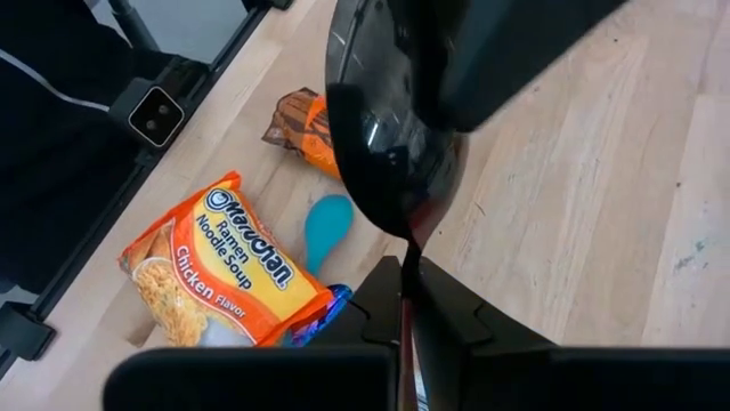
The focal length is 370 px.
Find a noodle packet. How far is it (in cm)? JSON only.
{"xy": [229, 292], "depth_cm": 25.9}
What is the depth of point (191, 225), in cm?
27.7
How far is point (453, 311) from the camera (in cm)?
7.0
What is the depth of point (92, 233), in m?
0.33
